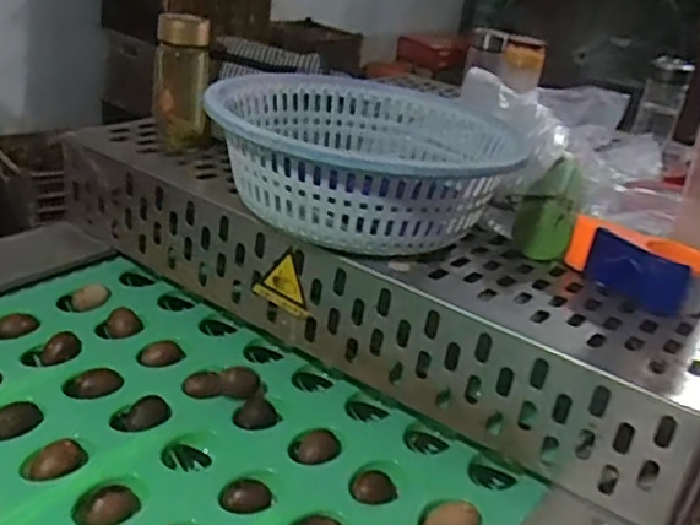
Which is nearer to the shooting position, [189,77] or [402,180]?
[402,180]

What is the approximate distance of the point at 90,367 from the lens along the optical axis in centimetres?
87.9

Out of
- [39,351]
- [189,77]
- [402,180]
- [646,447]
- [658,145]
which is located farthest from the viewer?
[658,145]

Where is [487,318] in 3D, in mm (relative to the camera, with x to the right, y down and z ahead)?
(139, 56, 747)

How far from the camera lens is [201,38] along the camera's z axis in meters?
1.028

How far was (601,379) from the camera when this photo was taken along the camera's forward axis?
0.681 metres

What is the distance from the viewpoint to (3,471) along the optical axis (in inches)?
27.75

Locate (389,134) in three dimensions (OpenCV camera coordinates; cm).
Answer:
(5.7, -18.6, 107.3)

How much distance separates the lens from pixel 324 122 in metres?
1.074

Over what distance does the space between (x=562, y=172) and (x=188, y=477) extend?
63.2 cm

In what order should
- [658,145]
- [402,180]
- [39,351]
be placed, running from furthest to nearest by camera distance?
[658,145]
[39,351]
[402,180]

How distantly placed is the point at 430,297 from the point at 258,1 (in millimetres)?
2182

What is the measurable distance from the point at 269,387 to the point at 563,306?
352 millimetres

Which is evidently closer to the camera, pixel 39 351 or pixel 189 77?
pixel 39 351

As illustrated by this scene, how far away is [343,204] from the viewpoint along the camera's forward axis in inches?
30.22

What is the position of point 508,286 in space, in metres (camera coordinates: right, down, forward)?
(0.176, 0.027, 0.821)

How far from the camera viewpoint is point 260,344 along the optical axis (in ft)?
3.264

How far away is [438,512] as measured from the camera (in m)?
0.725

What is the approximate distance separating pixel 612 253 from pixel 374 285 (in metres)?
0.278

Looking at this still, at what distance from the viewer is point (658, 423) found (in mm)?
661

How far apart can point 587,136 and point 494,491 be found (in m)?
0.646

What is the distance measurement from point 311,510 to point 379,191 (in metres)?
0.318

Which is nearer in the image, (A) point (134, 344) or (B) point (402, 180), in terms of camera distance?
(B) point (402, 180)
